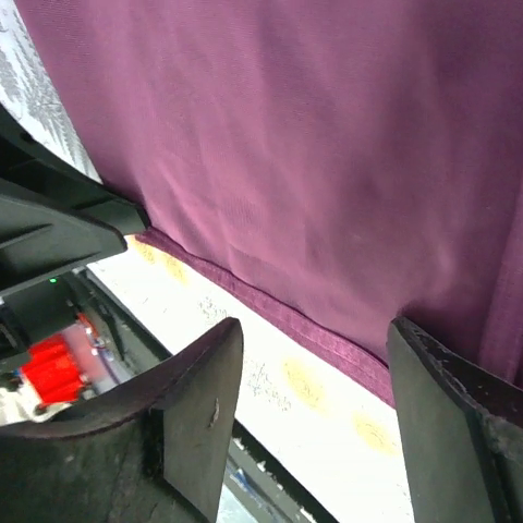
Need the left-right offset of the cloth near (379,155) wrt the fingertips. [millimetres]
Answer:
17 mm to the right
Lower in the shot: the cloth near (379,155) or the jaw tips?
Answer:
the jaw tips
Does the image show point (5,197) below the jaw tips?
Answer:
no
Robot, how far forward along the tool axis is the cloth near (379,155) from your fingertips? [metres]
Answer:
0.019 m
